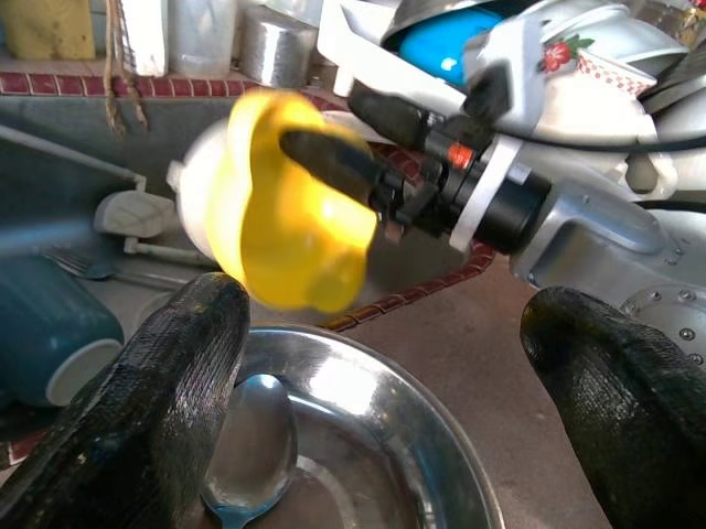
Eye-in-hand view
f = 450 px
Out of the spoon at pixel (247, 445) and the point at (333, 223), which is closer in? The spoon at pixel (247, 445)
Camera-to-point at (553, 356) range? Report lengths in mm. Approx. 90 mm
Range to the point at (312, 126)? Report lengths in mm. Approx. 240 mm
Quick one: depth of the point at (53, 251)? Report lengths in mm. Approx. 426 mm
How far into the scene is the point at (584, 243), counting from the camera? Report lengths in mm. Approx. 210 mm
